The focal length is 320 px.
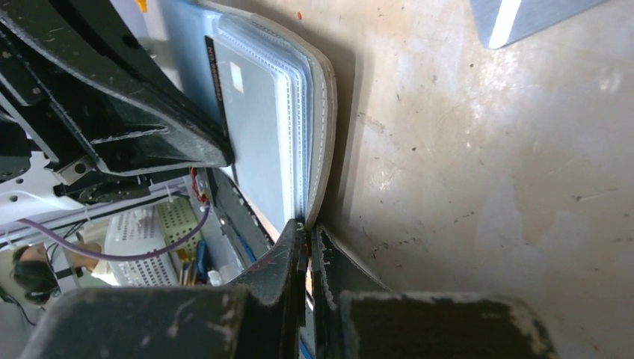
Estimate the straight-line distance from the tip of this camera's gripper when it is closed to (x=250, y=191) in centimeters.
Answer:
4.6

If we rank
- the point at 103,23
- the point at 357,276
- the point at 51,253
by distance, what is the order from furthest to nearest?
the point at 51,253 > the point at 103,23 > the point at 357,276

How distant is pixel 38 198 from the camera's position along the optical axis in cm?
34.9

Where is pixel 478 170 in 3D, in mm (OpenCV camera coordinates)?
(35, -2, 70)

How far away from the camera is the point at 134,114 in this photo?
0.171 metres

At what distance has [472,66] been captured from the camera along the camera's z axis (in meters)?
0.063

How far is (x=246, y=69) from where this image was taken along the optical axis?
124mm

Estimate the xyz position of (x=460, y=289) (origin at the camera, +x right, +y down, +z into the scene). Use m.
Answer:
(0.038, 0.028, 0.085)

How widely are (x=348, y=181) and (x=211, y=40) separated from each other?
89 mm

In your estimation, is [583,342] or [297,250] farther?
[297,250]

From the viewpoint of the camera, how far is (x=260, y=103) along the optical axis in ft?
0.408

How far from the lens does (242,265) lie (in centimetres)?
37.2

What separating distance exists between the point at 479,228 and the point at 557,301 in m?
0.020

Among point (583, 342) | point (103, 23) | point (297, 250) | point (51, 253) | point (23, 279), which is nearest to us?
point (583, 342)

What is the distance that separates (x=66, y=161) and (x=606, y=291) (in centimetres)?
23.5

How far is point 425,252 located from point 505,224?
2.9cm

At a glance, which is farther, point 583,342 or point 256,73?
point 256,73

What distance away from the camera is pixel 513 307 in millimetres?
33

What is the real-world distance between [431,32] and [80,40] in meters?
0.165

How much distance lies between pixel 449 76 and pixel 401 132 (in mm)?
21

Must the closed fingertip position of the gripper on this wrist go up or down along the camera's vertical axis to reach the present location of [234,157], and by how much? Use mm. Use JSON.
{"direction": "up", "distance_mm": 34}

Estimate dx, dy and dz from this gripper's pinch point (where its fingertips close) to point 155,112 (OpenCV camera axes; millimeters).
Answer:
(-77, -55, 11)

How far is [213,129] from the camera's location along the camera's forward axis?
171 millimetres

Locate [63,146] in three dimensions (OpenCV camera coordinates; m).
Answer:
(-0.145, -0.020, 0.182)

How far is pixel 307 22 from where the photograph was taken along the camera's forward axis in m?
0.111

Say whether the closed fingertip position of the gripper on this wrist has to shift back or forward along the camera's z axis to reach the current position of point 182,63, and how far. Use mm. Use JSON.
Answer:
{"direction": "forward", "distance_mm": 44}

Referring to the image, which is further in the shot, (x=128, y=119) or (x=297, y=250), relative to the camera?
(x=128, y=119)
